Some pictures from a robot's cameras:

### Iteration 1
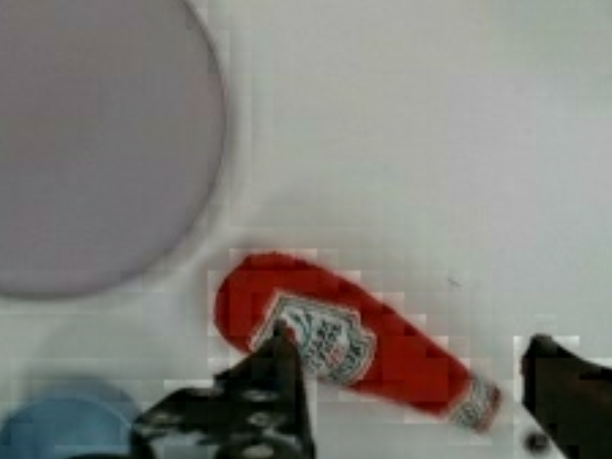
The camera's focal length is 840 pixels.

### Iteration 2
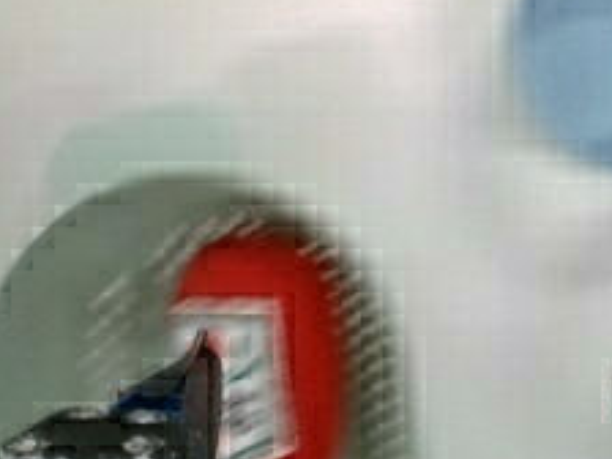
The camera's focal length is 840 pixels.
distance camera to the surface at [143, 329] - 339 mm.
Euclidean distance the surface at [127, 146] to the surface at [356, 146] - 99 mm.
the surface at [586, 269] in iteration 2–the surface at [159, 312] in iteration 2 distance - 190 mm.
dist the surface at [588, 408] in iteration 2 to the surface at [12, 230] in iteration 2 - 266 mm.
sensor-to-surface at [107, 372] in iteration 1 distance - 556 mm.
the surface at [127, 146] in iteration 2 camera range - 353 mm.
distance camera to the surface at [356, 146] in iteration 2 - 366 mm.
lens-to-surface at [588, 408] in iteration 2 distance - 388 mm.
